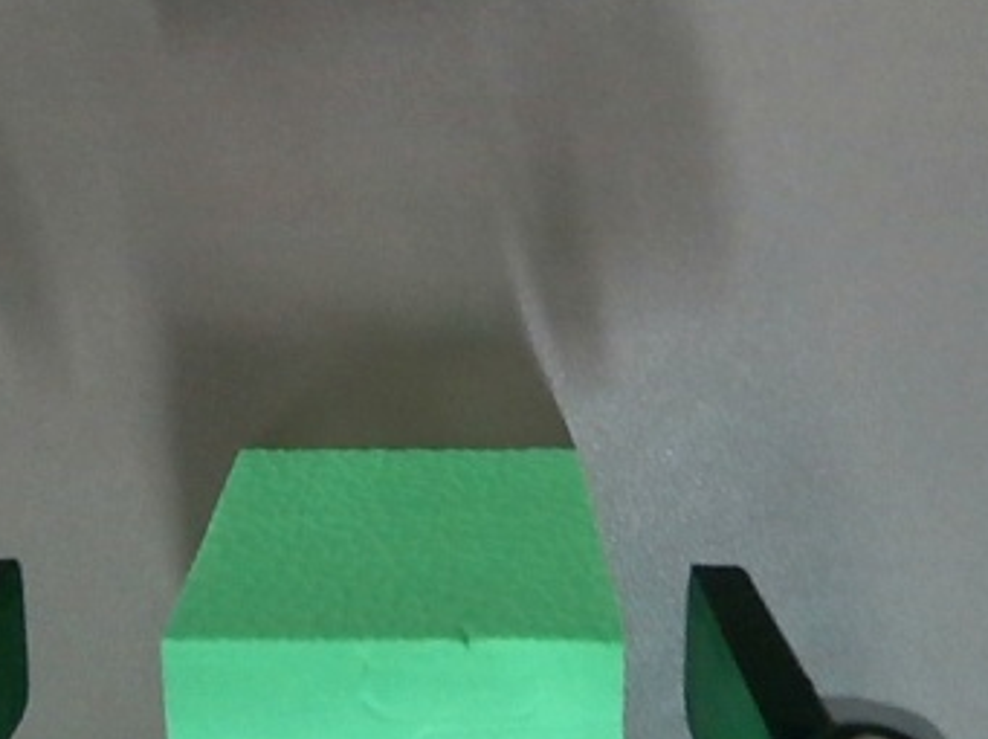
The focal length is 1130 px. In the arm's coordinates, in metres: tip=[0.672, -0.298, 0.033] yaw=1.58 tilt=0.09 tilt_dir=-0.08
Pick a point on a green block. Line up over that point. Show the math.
Green block: pixel (395, 662)
Going straight down, the gripper lands at: (355, 628)
Error right in the picture ≈ 0.006 m
Error up in the picture ≈ 0.008 m (measured in the arm's xy plane; from this camera angle, the point appears below the landing spot)
Picture right, in the arm's axes = (cos(yaw), sin(yaw)) = (cos(1.58), sin(1.58)) = (-0.009, 1.000)
Picture up, in the arm's axes = (-sin(yaw), cos(yaw)) = (-1.000, -0.009)
Move = error right × picture right + error up × picture up = 0.006 × (-0.009, 1.000) + 0.008 × (-1.000, -0.009) = (-0.008, 0.006) m
New position = tip + move = (0.672, -0.298) + (-0.008, 0.006) = (0.664, -0.292) m
Length of the move = √((-0.008)² + 0.006²) = 0.010 m
Lined up to begin with (within 0.02 m)? 0.010 < 0.02, so yes
